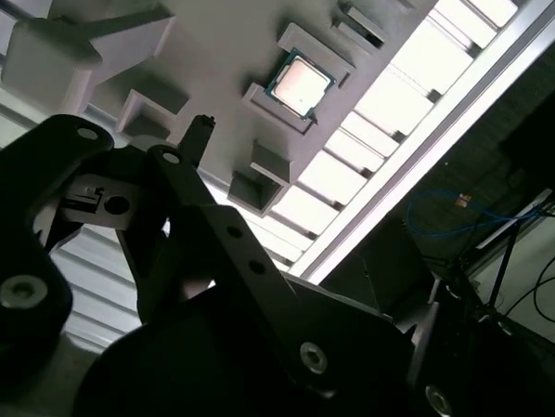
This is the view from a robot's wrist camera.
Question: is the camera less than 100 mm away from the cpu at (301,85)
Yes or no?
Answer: no

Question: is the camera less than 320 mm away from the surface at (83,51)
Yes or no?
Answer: yes

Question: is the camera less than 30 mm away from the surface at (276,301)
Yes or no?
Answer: no

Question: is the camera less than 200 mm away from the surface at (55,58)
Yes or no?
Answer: yes

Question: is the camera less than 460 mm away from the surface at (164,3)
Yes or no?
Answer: yes

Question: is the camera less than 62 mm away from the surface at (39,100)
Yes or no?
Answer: no

